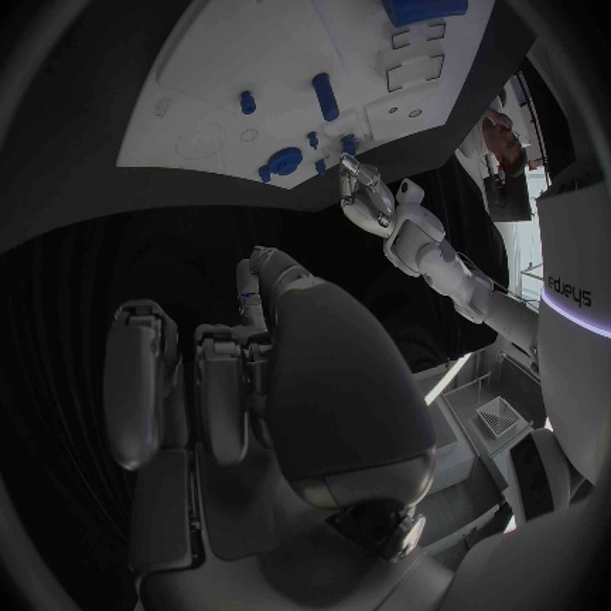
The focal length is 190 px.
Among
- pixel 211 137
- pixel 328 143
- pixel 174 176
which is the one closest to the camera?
pixel 211 137

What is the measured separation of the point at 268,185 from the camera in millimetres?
400

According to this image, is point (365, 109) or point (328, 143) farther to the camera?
point (328, 143)

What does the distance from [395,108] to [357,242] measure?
89.2 cm

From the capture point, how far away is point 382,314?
1.164 metres

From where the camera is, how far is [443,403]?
209.5 centimetres

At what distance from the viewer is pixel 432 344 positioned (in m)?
1.192

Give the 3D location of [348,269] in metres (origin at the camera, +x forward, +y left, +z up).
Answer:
(1.102, -0.256, 0.170)

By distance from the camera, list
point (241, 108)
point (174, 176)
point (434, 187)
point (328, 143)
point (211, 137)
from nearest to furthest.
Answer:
point (241, 108) → point (211, 137) → point (174, 176) → point (328, 143) → point (434, 187)

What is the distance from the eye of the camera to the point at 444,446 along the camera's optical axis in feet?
5.399

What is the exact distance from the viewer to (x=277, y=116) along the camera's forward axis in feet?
0.607

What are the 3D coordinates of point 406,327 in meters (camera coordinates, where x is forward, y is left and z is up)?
(1.173, -0.679, -0.117)

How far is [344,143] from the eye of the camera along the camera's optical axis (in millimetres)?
276

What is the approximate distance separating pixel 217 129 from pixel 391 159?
1.517ft

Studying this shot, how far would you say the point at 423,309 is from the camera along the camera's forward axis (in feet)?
3.759

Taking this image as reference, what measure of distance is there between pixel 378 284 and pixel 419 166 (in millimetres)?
656

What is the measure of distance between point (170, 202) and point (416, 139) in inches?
20.59

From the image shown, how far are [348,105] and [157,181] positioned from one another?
10.94 inches

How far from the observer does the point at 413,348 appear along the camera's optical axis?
120.0cm

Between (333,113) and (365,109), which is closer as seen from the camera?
(333,113)

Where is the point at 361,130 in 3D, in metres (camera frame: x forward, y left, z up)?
(0.262, -0.098, 0.235)

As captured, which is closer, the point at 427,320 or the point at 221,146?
the point at 221,146

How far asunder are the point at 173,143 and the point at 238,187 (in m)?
0.201
